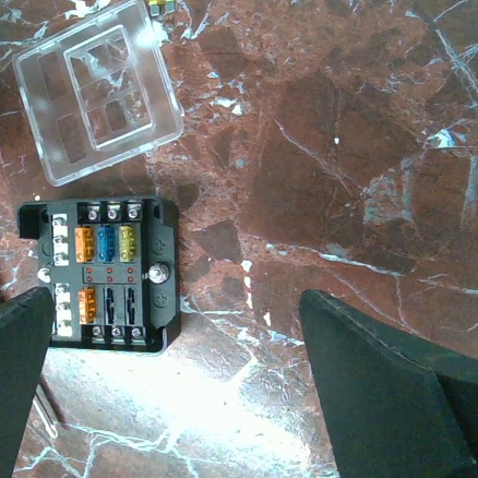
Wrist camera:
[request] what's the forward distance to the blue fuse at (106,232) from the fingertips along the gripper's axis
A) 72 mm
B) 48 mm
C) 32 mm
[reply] A
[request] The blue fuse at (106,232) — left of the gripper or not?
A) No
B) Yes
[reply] B
